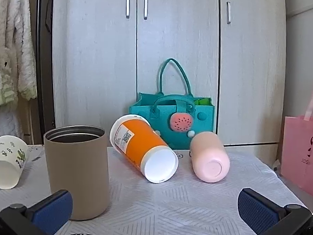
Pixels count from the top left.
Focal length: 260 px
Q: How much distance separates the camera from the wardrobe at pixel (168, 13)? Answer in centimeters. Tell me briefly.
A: Around 97.5 cm.
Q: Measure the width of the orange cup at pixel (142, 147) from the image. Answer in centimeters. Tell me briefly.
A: Just about 6.5 cm.
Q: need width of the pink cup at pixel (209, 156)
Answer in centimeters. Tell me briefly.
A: The pink cup at pixel (209, 156): about 5.7 cm.
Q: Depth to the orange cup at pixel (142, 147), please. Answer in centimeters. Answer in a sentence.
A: Its depth is about 40.2 cm.
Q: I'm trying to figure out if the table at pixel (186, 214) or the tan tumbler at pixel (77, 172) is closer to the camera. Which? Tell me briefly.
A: Closer: the tan tumbler
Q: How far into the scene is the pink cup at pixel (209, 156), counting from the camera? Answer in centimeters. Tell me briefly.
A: 39.0 cm from the camera.
